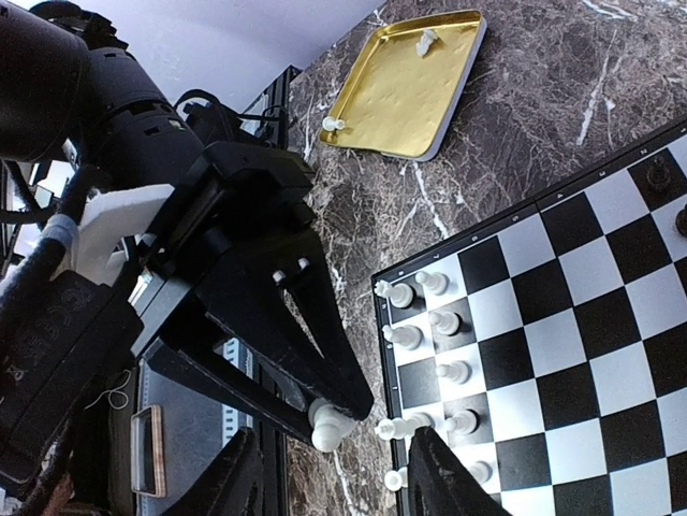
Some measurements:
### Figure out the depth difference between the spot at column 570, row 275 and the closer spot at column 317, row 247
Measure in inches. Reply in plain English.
The extra depth of the spot at column 570, row 275 over the spot at column 317, row 247 is 1.0 inches.

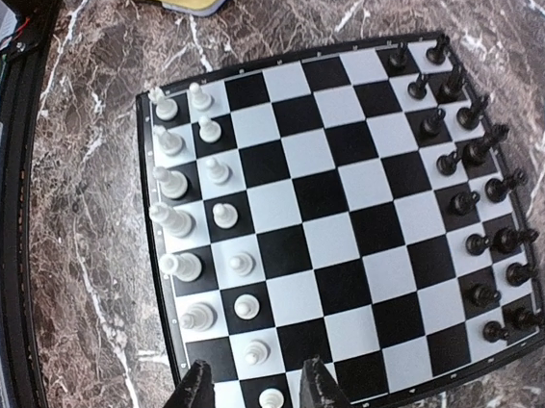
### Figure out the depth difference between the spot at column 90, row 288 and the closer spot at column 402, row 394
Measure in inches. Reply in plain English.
The extra depth of the spot at column 90, row 288 over the spot at column 402, row 394 is 2.0 inches.

